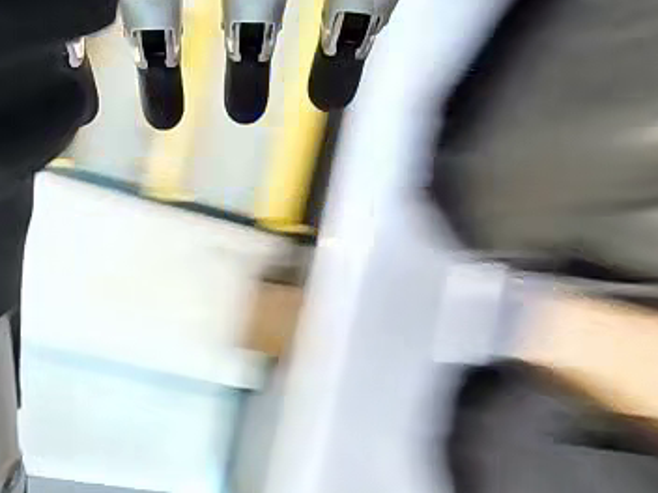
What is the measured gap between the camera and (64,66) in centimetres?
5.8

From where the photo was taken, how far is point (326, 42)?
0.148 metres

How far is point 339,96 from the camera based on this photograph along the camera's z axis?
6.36 inches

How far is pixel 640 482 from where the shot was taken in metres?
0.231

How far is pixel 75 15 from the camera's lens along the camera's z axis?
54mm

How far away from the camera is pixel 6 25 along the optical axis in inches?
1.88
